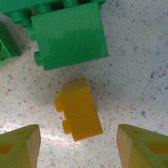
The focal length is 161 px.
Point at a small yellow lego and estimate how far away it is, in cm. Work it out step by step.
Pixel: (79, 110)
Endpoints: (64, 115), (95, 104)
Apparent span = sqrt((95 - 64)^2 + (115 - 104)^2) = 33 px
Actual span: about 1.9 cm
Depth = focal length * actual span / apparent span = 161 * 1.9 / 33 = 9.3 cm
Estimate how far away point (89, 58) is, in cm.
9.3
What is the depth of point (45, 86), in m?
0.126
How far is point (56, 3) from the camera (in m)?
0.092
